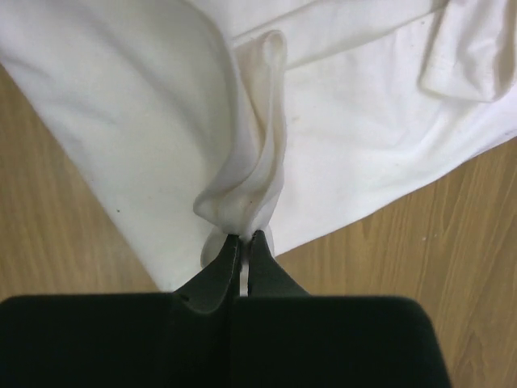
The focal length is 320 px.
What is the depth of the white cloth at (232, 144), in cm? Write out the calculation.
Actual size ≈ 30.2 cm
Opposite edges: (61, 144), (497, 144)
Apparent size = 497 - 61 = 436 px
Depth = focal length · actual size / apparent size = 320 · 30.2 / 436 = 22.2 cm
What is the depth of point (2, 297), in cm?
21.0
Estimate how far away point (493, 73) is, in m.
0.212
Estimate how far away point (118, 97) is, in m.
0.178
